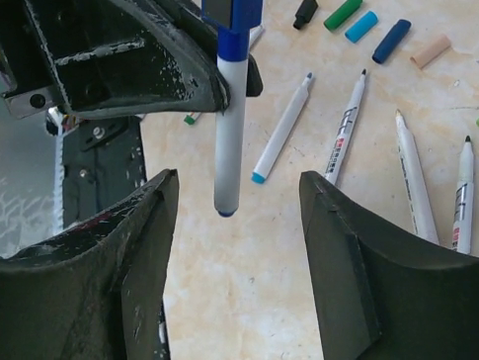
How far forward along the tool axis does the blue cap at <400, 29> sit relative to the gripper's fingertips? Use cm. 19.1 centimeters.
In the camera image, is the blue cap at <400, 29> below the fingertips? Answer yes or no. No.
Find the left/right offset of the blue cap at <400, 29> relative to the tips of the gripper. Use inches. Right: 5.2 inches.
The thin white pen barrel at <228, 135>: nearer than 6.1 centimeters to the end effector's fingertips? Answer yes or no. Yes.
